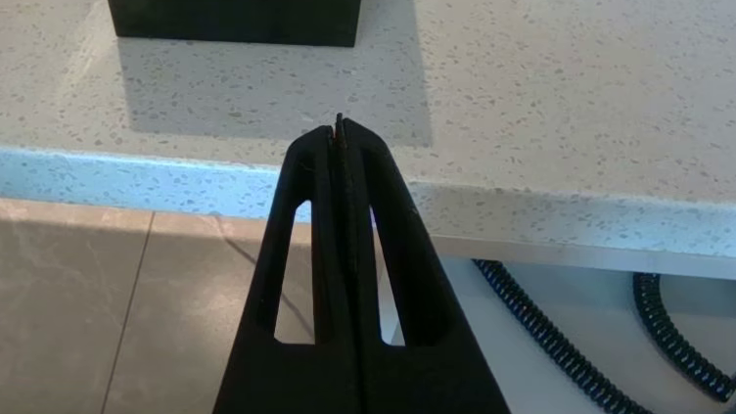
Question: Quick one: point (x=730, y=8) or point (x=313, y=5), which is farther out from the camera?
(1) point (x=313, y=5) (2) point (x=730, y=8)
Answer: (2) point (x=730, y=8)

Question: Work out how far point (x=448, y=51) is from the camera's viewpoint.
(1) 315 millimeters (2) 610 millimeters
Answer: (1) 315 millimeters

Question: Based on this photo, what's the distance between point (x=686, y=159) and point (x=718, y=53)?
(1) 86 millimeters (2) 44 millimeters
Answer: (1) 86 millimeters

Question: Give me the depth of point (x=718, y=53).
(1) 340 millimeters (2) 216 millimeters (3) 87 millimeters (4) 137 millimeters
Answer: (1) 340 millimeters

